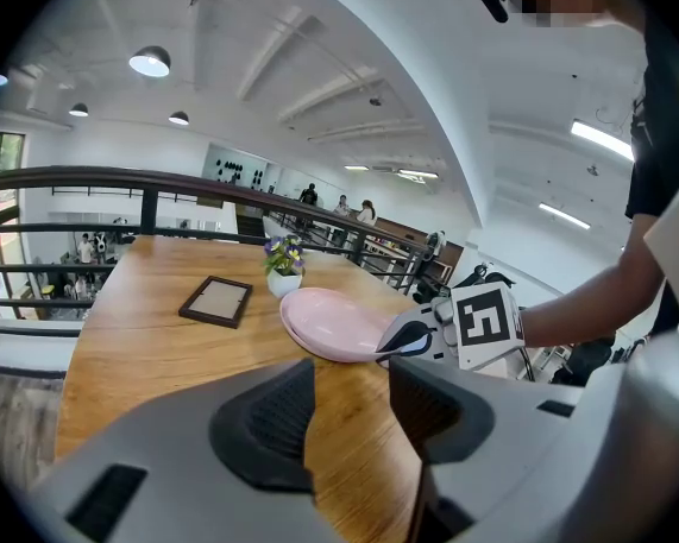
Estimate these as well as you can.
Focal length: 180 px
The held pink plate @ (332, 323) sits 16.0 inches from the camera.
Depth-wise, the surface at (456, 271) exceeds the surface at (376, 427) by 168.5 inches.
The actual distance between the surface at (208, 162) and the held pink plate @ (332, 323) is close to 258.3 inches.
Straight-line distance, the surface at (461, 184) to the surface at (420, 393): 126.3 inches.
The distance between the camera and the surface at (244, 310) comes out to 13.7 inches.
